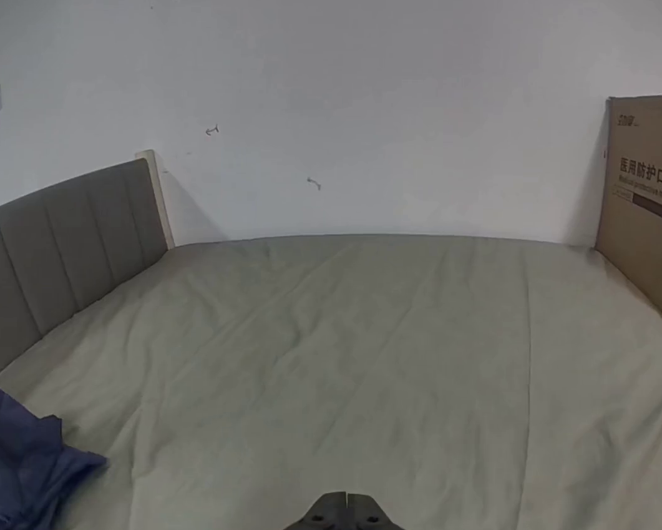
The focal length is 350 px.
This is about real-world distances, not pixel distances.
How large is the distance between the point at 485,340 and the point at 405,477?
29.2cm

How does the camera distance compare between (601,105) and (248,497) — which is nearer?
(248,497)

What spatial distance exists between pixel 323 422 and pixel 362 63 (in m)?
0.999

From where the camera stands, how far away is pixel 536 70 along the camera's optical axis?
2.822 ft

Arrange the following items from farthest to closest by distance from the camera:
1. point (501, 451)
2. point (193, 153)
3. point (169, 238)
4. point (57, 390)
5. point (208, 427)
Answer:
point (169, 238) > point (193, 153) > point (57, 390) > point (208, 427) > point (501, 451)

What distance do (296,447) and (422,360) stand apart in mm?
224

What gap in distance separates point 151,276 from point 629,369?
1.163 metres

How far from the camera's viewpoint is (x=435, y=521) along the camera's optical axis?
0.809 feet

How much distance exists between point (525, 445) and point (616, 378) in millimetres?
223

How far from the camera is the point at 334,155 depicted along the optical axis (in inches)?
43.33

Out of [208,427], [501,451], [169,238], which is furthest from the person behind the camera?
[169,238]

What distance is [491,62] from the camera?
0.888 meters

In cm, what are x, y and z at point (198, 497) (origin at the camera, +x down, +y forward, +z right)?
(22.7, 28.9, -14.0)

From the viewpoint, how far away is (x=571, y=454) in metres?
0.286

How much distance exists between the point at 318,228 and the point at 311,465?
928 millimetres

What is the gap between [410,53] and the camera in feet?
3.078

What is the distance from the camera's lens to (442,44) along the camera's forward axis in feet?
2.972

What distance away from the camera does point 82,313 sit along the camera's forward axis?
805 mm

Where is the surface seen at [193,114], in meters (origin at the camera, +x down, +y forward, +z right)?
(-0.542, 1.136, -0.470)

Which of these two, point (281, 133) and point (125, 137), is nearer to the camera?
point (281, 133)

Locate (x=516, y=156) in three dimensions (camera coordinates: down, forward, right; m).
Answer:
(-0.355, 0.972, 0.548)

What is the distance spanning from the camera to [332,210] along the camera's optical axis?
1162mm

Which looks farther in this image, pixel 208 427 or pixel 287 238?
pixel 287 238
